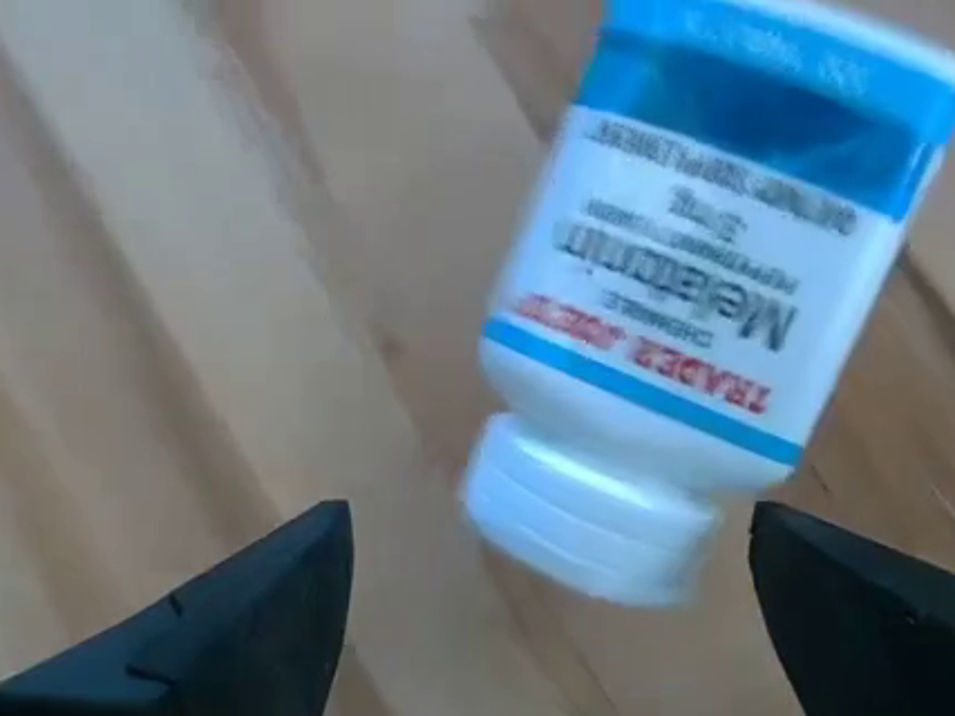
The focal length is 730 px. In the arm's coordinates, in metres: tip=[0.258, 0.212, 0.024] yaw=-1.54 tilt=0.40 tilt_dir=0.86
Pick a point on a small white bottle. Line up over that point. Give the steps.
Small white bottle: at (752, 137)
Spot straight below the gripper: (570, 521)
Error right in the image ≈ 0.025 m
Error up in the image ≈ 0.053 m
Image right, in the arm's axes = (cos(yaw), sin(yaw)) = (cos(-1.54), sin(-1.54)) = (0.031, -1.000)
Image up, in the arm's axes = (-sin(yaw), cos(yaw)) = (1.000, 0.031)
Move = error right × image right + error up × image up = 0.025 × (0.031, -1.000) + 0.053 × (1.000, 0.031) = (0.054, -0.023) m
New position = tip + move = (0.258, 0.212) + (0.054, -0.023) = (0.312, 0.189) m
Length of the move = √(0.054² + (-0.023)²) = 0.059 m
Lined up already (within 0.02 m)? 0.059 ≥ 0.02, so no
